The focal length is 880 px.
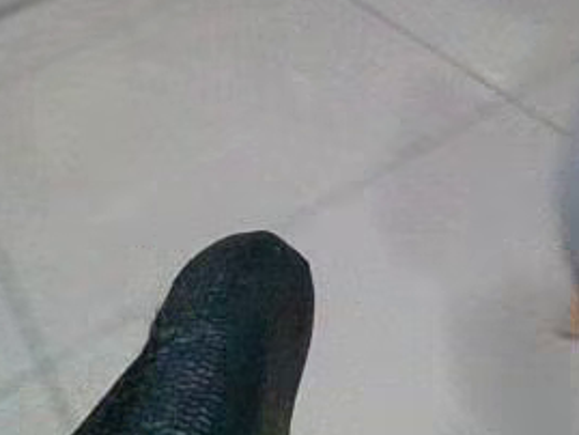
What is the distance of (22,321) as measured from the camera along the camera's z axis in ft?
3.171

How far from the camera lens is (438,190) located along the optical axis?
3.030ft

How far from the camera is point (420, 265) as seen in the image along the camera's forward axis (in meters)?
0.859

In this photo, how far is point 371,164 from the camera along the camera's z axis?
3.235 feet

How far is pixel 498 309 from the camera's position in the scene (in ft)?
2.618

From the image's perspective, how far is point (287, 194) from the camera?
0.989 m

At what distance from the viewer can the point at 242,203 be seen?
99.8 centimetres
